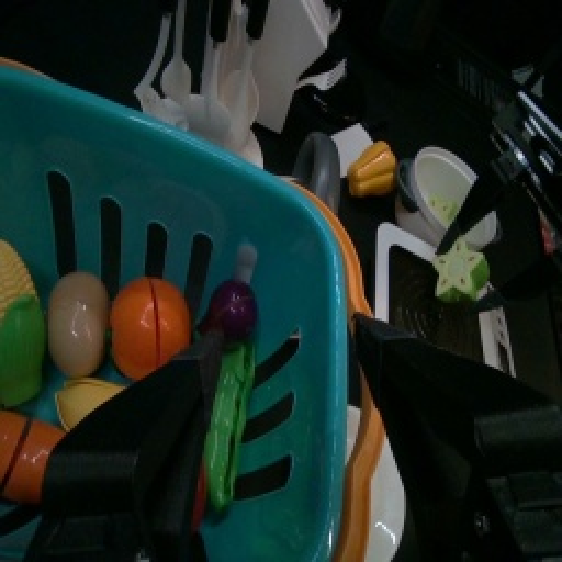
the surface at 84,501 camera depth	70 mm
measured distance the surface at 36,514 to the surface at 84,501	190 mm
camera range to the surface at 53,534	69 mm
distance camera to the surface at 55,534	69 mm
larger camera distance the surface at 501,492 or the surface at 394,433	The surface at 394,433
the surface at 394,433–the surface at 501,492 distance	47 mm
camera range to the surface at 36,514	209 mm
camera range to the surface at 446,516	98 mm
